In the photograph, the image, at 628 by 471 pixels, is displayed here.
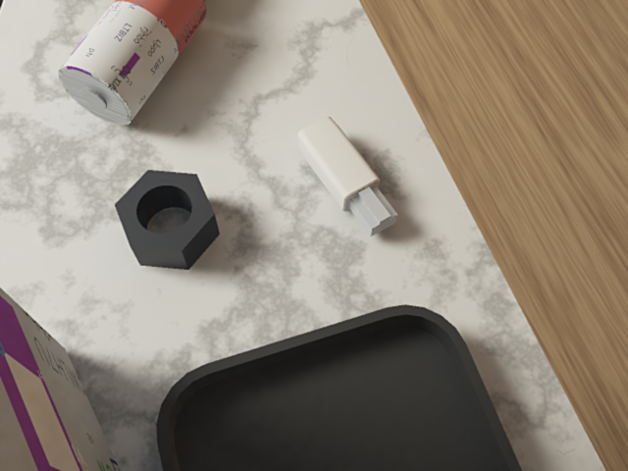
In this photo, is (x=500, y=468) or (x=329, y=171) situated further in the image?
(x=329, y=171)

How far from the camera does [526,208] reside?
225 millimetres

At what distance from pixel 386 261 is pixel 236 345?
64mm

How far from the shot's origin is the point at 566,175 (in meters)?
0.195

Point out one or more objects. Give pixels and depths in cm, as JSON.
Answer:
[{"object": "plug", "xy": [345, 175], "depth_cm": 26.3}, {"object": "nut", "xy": [158, 199], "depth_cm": 26.4}]

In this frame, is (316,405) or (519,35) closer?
(519,35)

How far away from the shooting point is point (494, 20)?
0.681 ft

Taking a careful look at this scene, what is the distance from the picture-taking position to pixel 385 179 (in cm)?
27.8

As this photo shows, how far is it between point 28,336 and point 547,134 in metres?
0.159

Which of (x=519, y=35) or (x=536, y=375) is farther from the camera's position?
(x=536, y=375)

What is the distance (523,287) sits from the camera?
0.246 meters

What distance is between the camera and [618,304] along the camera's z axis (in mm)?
190

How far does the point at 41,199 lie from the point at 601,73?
0.208m

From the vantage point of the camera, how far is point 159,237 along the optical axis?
0.809 ft

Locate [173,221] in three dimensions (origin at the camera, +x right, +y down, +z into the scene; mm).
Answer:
(-55, -6, 269)

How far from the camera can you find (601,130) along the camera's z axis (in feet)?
0.570

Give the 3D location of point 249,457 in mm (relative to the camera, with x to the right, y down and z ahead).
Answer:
(-21, 73, 227)

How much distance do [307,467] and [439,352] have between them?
2.36 inches
